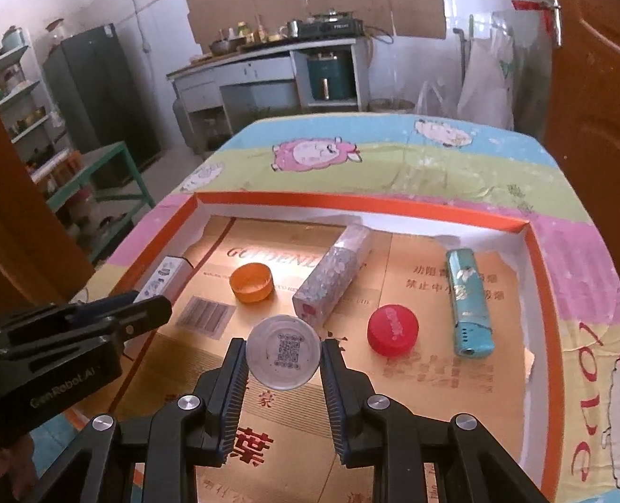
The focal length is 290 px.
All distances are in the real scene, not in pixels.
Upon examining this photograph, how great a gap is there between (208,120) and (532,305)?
204.8 cm

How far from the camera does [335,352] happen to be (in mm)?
100

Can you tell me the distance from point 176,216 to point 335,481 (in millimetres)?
241

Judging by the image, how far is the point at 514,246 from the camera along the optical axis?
0.604 ft

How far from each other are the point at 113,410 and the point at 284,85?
1.905 meters

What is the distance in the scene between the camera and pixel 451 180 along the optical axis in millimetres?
282

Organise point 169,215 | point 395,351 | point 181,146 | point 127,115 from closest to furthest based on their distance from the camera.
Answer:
point 395,351
point 169,215
point 127,115
point 181,146

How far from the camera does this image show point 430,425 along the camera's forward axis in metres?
0.065

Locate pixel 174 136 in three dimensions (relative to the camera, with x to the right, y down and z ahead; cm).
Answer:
(-124.5, -111.0, 239.5)

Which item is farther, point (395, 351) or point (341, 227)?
point (341, 227)

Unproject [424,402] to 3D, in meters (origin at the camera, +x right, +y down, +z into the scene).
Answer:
(0.062, 0.078, 0.131)

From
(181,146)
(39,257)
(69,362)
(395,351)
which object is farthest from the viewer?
(181,146)

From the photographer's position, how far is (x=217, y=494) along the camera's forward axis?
0.106m

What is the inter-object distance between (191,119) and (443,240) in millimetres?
1993

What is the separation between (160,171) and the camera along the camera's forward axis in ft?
6.983

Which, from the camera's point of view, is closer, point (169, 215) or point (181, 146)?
point (169, 215)

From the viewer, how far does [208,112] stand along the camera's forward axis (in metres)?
1.724

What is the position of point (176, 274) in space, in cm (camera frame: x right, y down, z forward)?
(-8.8, 1.5, 17.9)

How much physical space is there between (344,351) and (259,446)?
0.238ft

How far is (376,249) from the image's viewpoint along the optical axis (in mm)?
217

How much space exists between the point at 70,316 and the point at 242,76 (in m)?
1.659

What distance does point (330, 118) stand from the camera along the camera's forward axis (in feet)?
1.530
